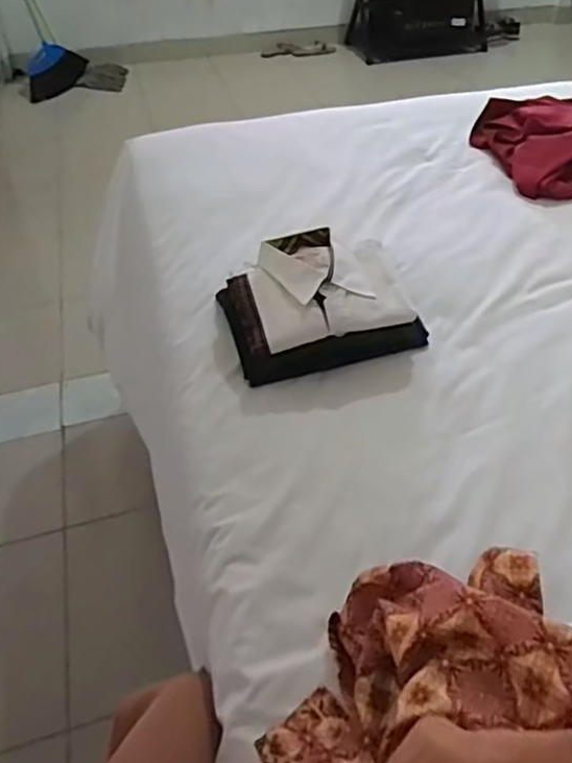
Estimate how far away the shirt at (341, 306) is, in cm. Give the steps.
Edges: (253, 298), (389, 267)
Actual size ≈ 18.7 cm
Size in pixels = √((389 - 253)² + (298 - 267)²) = 139 px
Focal length ≈ 680 px
Depth = focal length × actual size / size in pixels = 680 × 18.7 / 139 = 91.5 cm
